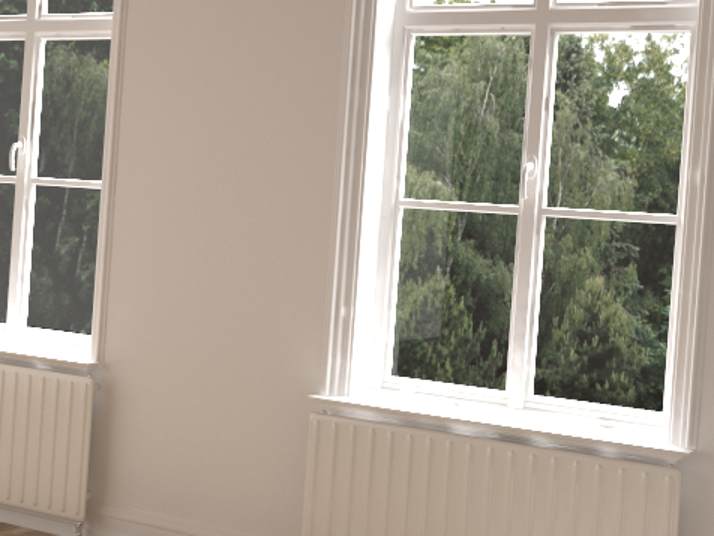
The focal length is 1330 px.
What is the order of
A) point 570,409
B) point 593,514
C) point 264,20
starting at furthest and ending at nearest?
1. point 264,20
2. point 570,409
3. point 593,514

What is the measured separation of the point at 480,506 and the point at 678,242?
3.30 ft

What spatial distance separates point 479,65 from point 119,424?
1838mm

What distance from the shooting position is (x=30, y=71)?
5.30 meters

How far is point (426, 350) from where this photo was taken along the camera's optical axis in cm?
452

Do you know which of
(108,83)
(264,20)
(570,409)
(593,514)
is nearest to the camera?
(593,514)

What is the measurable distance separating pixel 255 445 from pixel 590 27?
1.78 metres

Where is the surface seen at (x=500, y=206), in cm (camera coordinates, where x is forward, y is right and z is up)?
(438, 47, 20)

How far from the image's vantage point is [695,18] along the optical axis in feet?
13.3

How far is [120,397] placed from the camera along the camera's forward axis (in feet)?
15.9

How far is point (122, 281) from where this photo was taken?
486 centimetres

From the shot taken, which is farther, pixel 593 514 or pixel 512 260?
pixel 512 260

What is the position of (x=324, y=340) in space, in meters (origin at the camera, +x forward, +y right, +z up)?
(4.46, -0.11, -0.24)

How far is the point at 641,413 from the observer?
13.7ft

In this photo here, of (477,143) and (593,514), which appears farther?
(477,143)

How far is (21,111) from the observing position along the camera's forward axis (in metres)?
5.32

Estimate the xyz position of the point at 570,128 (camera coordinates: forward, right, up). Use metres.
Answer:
(4.28, 0.68, 0.45)

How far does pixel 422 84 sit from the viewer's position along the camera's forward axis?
4526 millimetres

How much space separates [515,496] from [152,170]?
5.78ft

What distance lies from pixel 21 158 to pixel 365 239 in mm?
1665

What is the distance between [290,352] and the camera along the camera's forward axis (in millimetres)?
4524

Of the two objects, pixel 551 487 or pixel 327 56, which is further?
pixel 327 56

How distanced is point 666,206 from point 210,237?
1.56 metres
